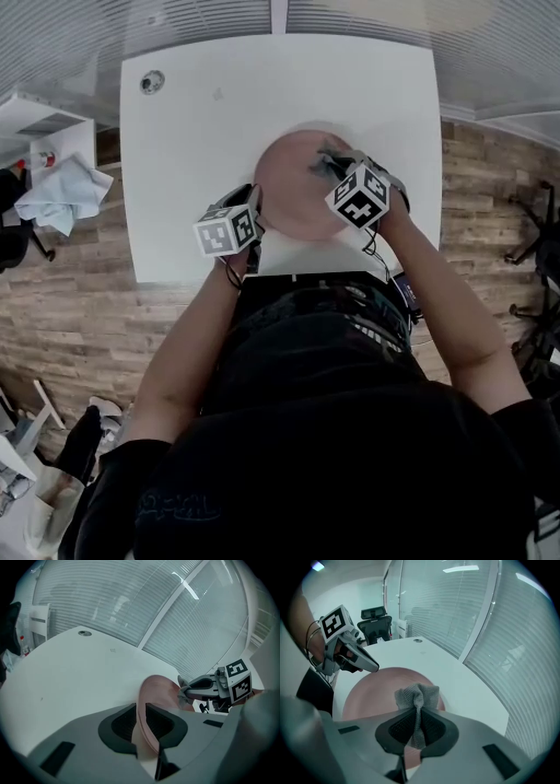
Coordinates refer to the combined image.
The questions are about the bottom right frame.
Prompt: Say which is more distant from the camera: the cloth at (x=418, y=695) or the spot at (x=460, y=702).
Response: spot at (x=460, y=702)

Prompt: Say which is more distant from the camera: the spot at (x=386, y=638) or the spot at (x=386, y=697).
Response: spot at (x=386, y=638)

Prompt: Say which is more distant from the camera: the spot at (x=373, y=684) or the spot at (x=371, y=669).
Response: spot at (x=373, y=684)

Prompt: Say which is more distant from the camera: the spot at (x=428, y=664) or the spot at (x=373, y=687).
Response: spot at (x=428, y=664)

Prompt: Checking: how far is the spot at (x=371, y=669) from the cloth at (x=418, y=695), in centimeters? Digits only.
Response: 14.3

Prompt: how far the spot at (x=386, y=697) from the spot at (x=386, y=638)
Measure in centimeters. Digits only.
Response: 102.9

